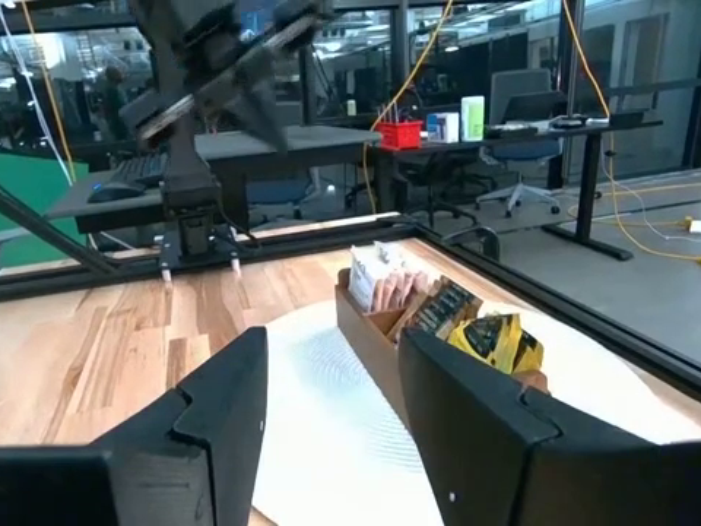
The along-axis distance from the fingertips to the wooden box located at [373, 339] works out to 280 millimetres.
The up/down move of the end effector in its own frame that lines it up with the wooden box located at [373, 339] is 155 millimetres down.
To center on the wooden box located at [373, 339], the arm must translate right.
